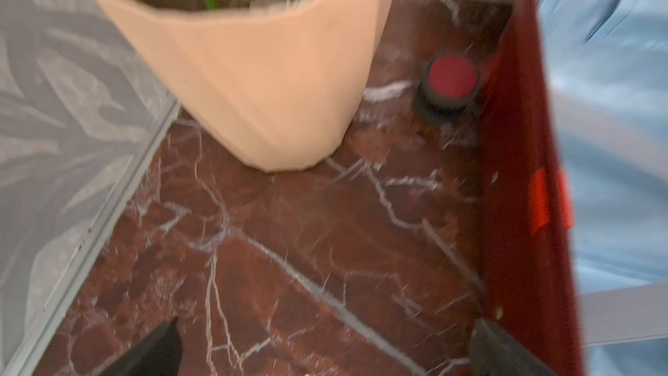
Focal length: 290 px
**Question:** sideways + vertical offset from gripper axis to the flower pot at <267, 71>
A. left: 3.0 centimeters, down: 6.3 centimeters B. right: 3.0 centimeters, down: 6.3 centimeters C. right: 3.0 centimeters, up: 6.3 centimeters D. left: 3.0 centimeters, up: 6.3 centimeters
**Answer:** D.

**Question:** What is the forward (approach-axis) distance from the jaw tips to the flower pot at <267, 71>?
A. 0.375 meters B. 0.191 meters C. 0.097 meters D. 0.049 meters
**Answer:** C.

